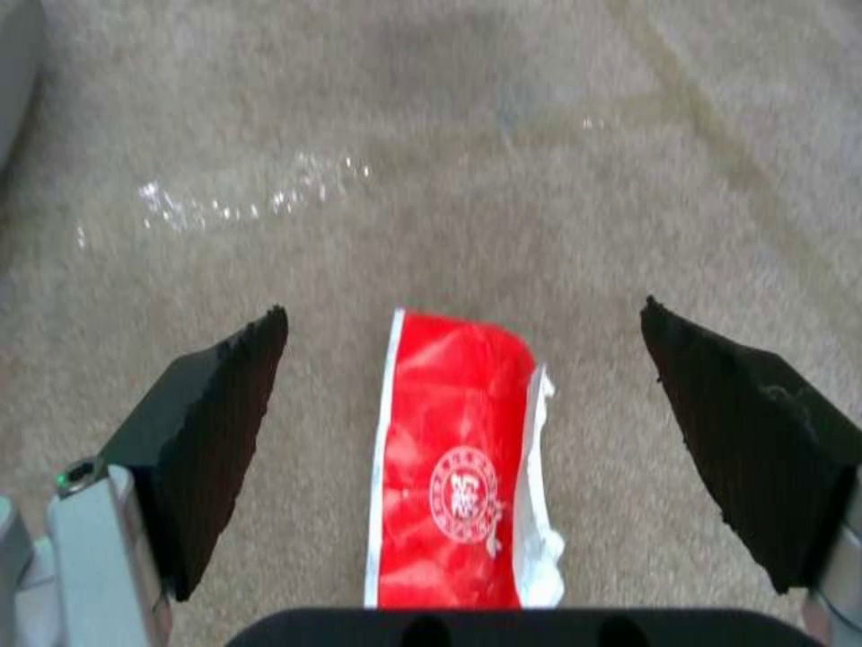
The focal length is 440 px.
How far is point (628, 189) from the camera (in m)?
0.39
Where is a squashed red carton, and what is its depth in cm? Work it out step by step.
Location: (454, 467)
Opposite edges: (373, 458), (540, 461)
Apparent span = sqrt((540 - 373)**2 + (461 - 458)**2) = 167 px
Physical span ~ 9.5 cm
Distance = focal length * physical span / apparent span = 440 * 9.5 / 167 = 25.0 cm
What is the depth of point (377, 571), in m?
0.23
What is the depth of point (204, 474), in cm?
8.5
